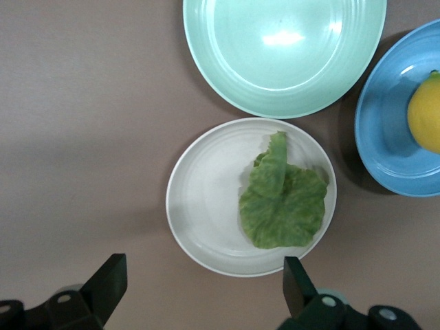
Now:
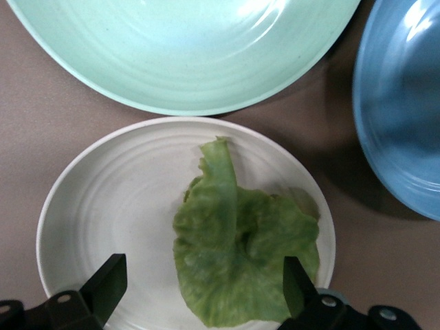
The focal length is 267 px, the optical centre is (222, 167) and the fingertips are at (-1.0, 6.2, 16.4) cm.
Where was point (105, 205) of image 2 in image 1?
[203, 164]
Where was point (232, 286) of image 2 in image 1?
[270, 224]
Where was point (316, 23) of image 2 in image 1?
[341, 76]
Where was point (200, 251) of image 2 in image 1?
[256, 198]
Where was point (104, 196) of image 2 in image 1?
[204, 159]
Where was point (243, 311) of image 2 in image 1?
[274, 240]
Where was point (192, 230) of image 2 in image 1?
[258, 183]
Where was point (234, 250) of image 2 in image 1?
[278, 198]
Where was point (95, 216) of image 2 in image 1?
[195, 171]
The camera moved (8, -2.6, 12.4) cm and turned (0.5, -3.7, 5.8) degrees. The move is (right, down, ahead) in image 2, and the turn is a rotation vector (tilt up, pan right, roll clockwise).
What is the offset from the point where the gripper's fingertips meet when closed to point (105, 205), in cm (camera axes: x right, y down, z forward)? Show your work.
In image 1: (203, 164)
Lens distortion: small
Without the rotation = (203, 164) rotated by (-0.5, 3.7, -5.8) degrees = (220, 167)
Parallax in x = 220 − 105 = 115 px
Pixels from centre = 220 − 222 = -2 px
Depth = (focal length × move right − pixels from centre × move ahead) ÷ parallax = (267 × 8 − (-2) × 12.4) ÷ 115 = (2136 − (-24.8)) ÷ 115 = 2160.8 ÷ 115 = 18.8 cm
Right of the camera = (x − centre x) × depth ÷ focal length = (105 − 222) × 18.8 ÷ 267 = -8.2 cm
Down from the camera = (y − centre y) × depth ÷ focal length = (205 − 167) × 18.8 ÷ 267 = 2.7 cm
From the fingertips = (right, down, depth) − fingertips = (-8.2, 2.7, 18.8) − (-1.0, 6.2, 16.4) = (-7.2, -3.5, 2.4) cm
Between the fingers? no
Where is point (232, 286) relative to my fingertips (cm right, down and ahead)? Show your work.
In image 1: (270, 224)
Lens distortion: small
Without the rotation = (270, 224) rotated by (-0.5, 3.7, -5.8) degrees = (294, 221)
Parallax in y = 221 − 286 = -65 px
Pixels from centre = 221 − 167 = 54 px
Depth = (focal length × move down − pixels from centre × move ahead) ÷ parallax = (267 × (-2.6) − 54 × 12.4) ÷ (-65) = (-694.2 − 669.6) ÷ (-65) = -1363.8 ÷ (-65) = 21.0 cm
Right of the camera = (x − centre x) × depth ÷ focal length = (232 − 222) × 21.0 ÷ 267 = 0.8 cm
Down from the camera = (y − centre y) × depth ÷ focal length = (286 − 167) × 21.0 ÷ 267 = 9.4 cm
From the fingertips = (right, down, depth) − fingertips = (0.8, 9.4, 21.0) − (-1.0, 6.2, 16.4) = (1.8, 3.2, 4.6) cm
Between the fingers? no
